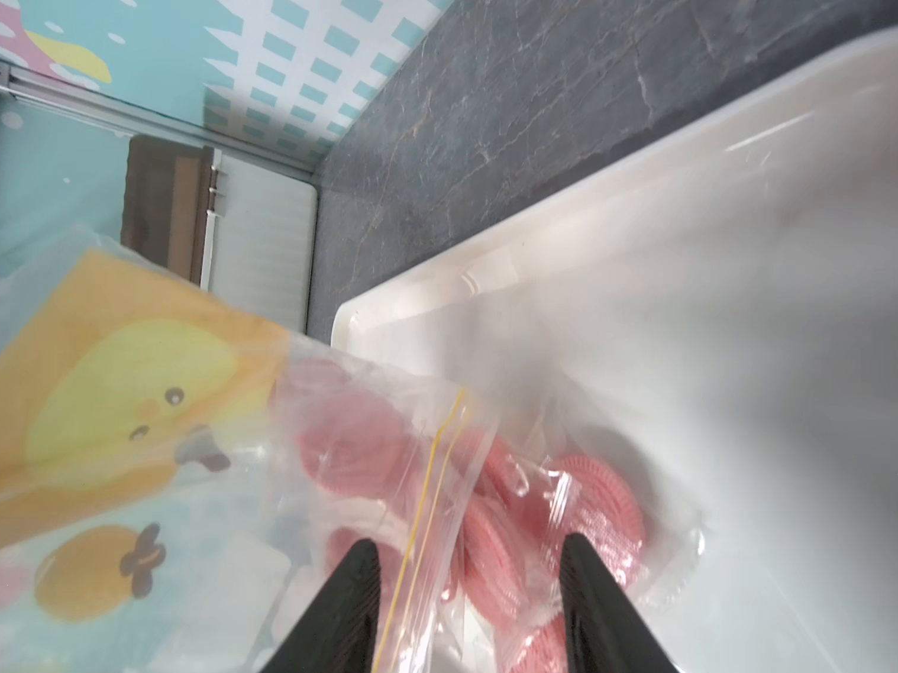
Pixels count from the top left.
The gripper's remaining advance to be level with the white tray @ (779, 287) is 4 cm.
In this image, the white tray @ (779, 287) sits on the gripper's right.
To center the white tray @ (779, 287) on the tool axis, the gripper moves 9 cm right and 5 cm up.
